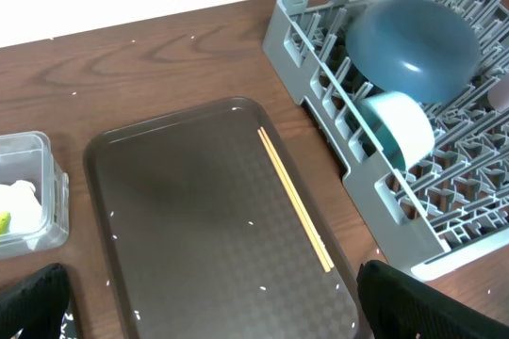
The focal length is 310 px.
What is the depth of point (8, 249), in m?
0.36
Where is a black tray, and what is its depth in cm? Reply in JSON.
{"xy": [219, 276], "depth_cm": 40.5}
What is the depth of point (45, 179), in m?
0.35
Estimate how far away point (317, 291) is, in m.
0.40
